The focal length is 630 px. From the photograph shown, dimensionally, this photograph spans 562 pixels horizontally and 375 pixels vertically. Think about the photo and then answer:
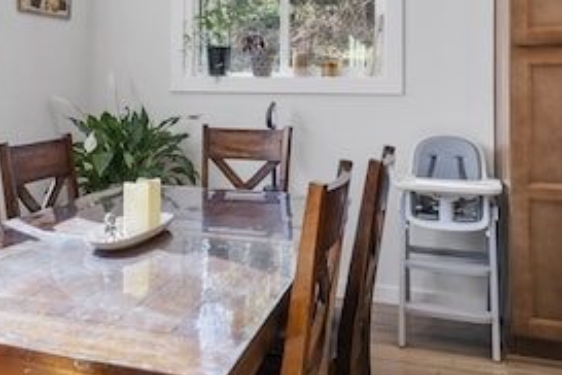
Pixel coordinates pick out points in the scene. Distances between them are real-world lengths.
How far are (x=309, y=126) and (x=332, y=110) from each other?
6.2 inches

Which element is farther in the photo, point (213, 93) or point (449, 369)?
point (213, 93)

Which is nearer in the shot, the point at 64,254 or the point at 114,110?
the point at 64,254

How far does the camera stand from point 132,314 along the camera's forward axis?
3.91 feet

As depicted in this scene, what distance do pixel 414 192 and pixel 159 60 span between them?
169 cm

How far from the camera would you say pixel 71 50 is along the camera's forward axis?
3.61m

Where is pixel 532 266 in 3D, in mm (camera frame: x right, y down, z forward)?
(1063, 322, 2947)

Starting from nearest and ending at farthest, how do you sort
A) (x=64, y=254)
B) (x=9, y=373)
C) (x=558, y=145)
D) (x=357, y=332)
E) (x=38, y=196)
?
(x=9, y=373) < (x=64, y=254) < (x=357, y=332) < (x=558, y=145) < (x=38, y=196)

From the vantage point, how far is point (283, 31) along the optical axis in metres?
3.65

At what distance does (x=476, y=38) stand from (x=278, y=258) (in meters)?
2.16

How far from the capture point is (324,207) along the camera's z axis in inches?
49.7

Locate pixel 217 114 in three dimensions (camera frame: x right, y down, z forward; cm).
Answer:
(-39, -44, 368)

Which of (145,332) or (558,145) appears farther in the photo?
(558,145)

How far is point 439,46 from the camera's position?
3.34m

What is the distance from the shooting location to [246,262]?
157cm

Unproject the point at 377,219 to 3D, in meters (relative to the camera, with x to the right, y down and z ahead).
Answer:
(0.25, 0.08, 1.75)

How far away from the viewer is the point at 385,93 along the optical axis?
135 inches

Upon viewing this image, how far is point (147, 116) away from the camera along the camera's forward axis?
11.7 ft

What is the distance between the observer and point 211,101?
3675 millimetres

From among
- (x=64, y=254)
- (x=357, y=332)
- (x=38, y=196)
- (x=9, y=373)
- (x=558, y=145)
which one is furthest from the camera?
(x=38, y=196)

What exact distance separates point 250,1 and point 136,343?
2950 mm

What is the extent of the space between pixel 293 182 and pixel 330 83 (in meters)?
0.60

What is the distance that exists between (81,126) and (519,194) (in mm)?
2232
